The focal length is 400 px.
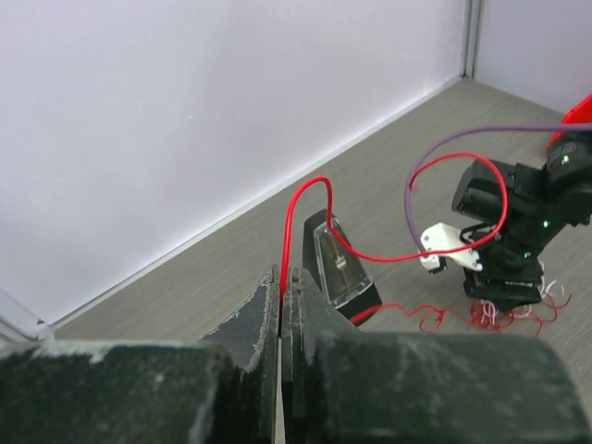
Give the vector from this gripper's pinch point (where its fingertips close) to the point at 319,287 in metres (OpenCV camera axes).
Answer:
(0.038, 0.077, 0.441)

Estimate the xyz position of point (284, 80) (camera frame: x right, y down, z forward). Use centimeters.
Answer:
(-2.2, -27.7, 78.0)

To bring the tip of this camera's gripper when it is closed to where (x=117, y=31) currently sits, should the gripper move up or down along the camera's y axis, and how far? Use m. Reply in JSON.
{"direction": "up", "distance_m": 0.299}

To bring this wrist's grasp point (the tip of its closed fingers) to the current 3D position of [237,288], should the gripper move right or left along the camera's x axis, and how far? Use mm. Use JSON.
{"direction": "left", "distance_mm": 103}

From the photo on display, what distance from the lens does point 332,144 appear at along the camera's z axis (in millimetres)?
944

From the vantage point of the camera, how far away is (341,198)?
82.1cm

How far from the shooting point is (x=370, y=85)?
0.911 meters

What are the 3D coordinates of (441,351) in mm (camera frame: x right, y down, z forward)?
(12, 11, 33)

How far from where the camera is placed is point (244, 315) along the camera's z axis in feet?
0.307

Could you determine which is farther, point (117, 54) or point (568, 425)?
point (117, 54)

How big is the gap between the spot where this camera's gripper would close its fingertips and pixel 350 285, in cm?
45.4

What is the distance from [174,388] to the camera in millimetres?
31

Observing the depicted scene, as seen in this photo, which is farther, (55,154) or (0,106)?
(55,154)

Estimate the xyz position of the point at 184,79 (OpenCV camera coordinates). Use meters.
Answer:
(-0.188, -0.241, 0.673)

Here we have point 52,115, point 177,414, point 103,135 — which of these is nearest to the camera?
point 177,414

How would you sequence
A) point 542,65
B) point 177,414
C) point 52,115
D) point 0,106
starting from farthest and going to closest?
point 542,65 > point 52,115 > point 0,106 > point 177,414

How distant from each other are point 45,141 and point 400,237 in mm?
603

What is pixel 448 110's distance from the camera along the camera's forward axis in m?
0.938

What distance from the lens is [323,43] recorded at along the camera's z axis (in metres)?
0.785

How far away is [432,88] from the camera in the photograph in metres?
1.026

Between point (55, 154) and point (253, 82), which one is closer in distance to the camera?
point (55, 154)

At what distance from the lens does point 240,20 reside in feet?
2.211

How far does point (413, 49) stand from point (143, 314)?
81.8 centimetres

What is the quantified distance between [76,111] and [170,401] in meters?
0.691

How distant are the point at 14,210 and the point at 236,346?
28.30 inches

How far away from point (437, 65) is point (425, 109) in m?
0.134

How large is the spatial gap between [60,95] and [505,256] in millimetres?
652
